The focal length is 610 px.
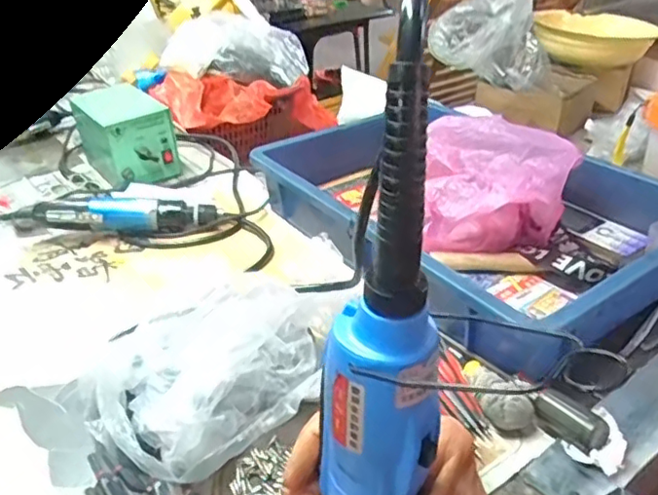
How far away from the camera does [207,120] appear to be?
0.998 m

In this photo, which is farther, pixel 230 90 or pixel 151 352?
pixel 230 90

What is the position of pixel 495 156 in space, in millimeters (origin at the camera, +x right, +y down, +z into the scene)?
(170, -92, 618)

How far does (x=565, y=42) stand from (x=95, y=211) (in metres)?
0.733

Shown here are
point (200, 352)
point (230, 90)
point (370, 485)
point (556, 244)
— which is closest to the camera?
point (370, 485)

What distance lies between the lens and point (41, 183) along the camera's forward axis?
2.805 ft

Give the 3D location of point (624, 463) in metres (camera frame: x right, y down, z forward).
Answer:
(0.198, 0.144, 0.407)

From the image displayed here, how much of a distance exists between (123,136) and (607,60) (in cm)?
72.9

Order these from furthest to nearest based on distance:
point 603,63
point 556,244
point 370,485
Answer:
point 603,63 > point 556,244 > point 370,485

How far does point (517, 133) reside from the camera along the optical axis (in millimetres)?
614

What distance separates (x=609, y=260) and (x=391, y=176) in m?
0.514

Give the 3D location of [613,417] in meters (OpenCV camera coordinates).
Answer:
(0.206, 0.123, 0.440)

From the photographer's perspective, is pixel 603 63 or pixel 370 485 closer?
pixel 370 485

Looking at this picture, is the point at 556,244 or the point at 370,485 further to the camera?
the point at 556,244

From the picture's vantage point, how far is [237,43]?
41.50 inches

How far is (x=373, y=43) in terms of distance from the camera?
2163 mm

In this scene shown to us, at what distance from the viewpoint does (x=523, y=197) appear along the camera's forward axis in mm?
569

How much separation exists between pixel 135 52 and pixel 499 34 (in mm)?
729

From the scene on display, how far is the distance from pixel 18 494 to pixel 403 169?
1.317ft

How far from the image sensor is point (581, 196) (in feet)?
2.199

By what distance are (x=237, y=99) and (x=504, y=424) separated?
0.741 m

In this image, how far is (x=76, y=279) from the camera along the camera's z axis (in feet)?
2.108

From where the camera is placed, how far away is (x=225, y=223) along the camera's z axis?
2.370 feet
